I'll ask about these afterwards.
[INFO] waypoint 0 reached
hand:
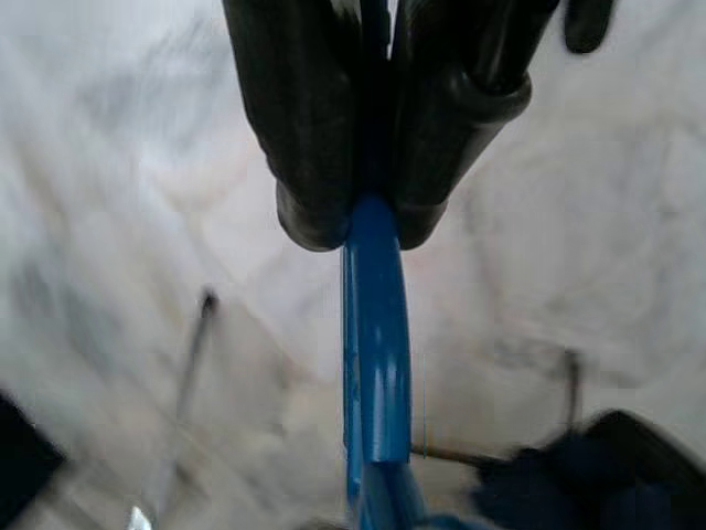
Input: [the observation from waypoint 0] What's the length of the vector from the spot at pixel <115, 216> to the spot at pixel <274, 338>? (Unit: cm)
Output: approximately 34.7 cm
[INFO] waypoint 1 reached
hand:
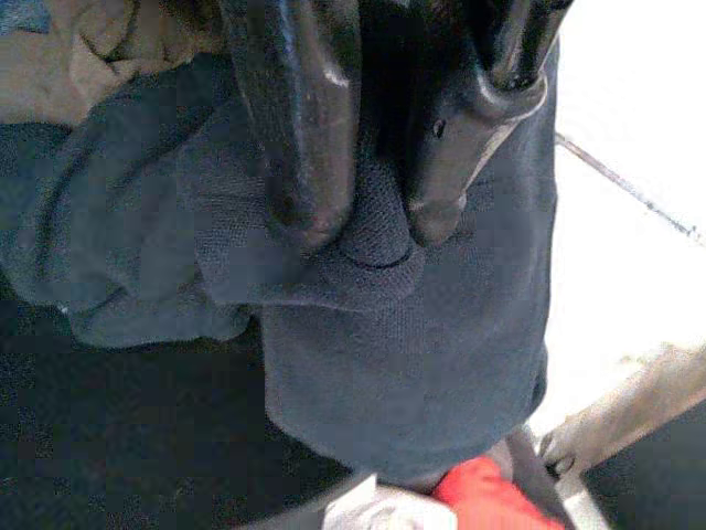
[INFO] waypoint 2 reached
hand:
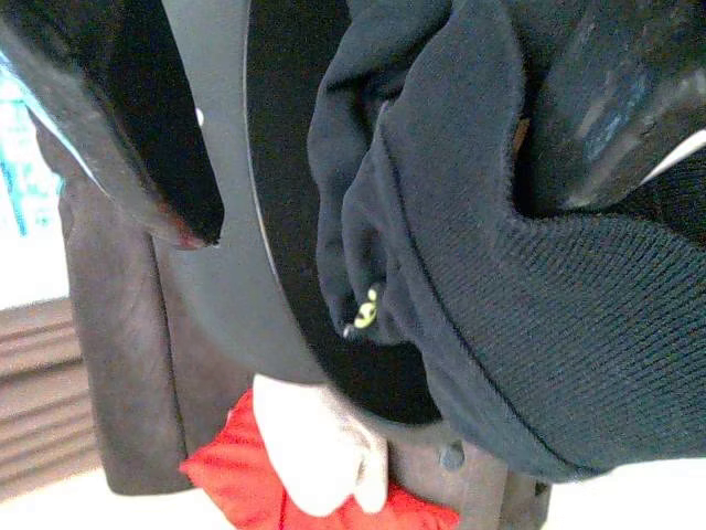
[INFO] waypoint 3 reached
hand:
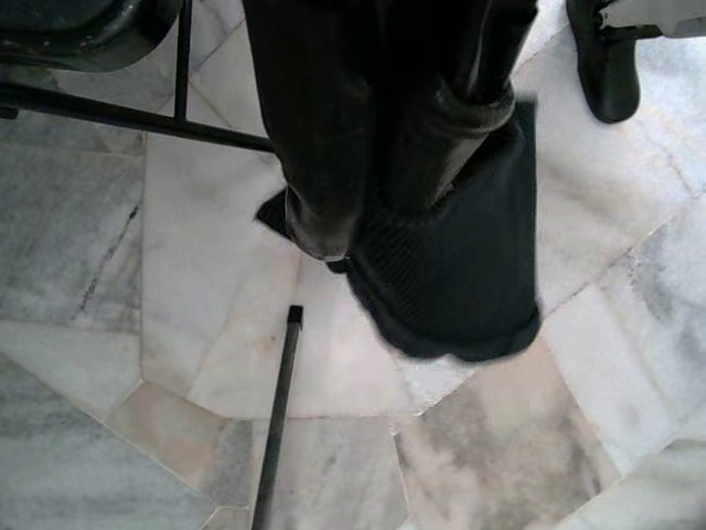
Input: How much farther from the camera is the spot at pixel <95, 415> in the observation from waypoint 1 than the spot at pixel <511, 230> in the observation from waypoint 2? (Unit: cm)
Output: 18.3 cm
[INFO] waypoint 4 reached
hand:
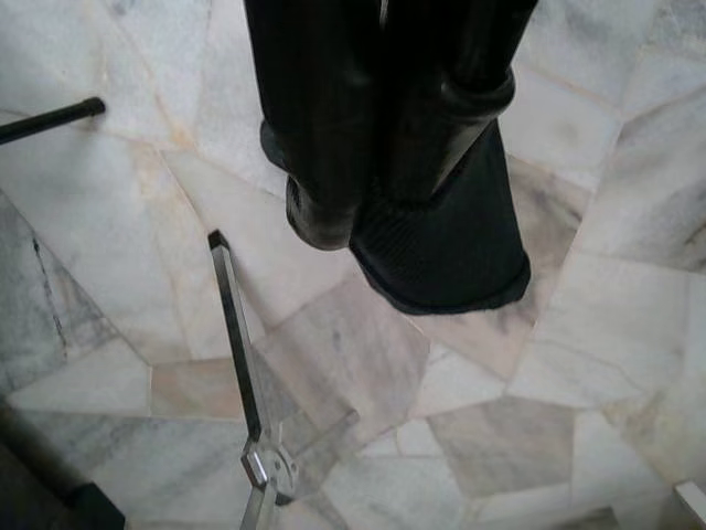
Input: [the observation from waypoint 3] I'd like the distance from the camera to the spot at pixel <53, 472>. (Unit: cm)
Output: approximately 70.5 cm
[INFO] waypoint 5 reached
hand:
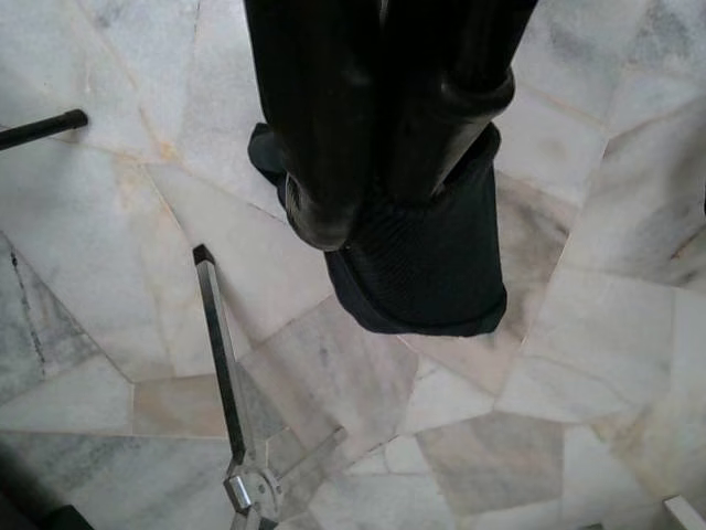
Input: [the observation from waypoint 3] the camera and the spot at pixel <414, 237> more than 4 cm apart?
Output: yes
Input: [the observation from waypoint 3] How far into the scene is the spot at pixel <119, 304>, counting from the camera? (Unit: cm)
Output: approximately 65.5 cm
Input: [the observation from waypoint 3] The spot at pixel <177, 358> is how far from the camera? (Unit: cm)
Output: approximately 66.7 cm
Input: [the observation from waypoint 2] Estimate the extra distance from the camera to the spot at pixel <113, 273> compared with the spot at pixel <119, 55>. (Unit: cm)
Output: approximately 87.6 cm
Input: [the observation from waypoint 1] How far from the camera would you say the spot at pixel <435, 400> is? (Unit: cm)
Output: approximately 13.9 cm
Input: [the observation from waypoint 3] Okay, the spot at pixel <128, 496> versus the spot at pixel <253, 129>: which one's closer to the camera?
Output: the spot at pixel <253, 129>
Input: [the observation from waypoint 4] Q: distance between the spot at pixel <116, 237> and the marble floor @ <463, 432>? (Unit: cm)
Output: approximately 68.2 cm
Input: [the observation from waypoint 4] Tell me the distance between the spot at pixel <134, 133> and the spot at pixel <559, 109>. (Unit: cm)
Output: approximately 60.5 cm
